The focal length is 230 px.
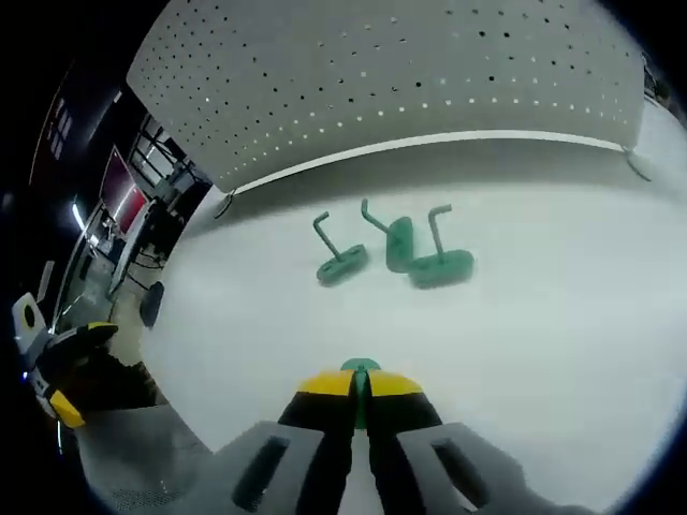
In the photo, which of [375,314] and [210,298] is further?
[210,298]

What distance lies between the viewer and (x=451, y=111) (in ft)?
0.615

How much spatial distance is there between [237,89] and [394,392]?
33.6 cm

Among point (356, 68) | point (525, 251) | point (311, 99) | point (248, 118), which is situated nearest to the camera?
point (525, 251)

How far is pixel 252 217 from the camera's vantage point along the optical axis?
0.299m

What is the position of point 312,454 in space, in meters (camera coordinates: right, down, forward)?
(-0.012, 0.053, 0.046)

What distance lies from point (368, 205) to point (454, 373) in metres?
0.162

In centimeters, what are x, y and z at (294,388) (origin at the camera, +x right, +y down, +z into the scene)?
(-4.6, 9.2, 14.3)

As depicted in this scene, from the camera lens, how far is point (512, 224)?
0.466ft

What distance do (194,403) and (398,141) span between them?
0.399m

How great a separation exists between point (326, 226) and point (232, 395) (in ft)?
0.615

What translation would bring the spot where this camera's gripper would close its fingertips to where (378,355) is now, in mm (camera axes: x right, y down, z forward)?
(2, 3, 8)

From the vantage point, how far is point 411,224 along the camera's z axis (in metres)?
0.169

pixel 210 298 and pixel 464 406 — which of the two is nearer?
pixel 464 406

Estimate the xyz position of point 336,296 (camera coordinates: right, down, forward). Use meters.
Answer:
(-0.016, 0.025, 0.172)

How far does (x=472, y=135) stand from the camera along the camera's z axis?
0.211 m

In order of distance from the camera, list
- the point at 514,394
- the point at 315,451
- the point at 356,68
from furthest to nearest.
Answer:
1. the point at 356,68
2. the point at 514,394
3. the point at 315,451

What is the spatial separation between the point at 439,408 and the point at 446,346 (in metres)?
0.038

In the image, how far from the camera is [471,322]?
0.404 feet

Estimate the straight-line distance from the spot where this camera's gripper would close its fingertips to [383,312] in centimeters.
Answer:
3.2

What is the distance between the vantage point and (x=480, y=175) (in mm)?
179

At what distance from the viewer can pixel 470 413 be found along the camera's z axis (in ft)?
0.311

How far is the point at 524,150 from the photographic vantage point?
0.567ft

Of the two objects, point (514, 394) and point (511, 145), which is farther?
point (511, 145)

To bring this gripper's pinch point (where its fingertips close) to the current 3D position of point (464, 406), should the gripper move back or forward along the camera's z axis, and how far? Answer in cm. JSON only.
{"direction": "back", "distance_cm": 2.9}

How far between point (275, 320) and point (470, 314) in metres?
0.154

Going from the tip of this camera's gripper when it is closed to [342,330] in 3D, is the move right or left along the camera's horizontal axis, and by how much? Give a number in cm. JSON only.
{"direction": "left", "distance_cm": 2.1}
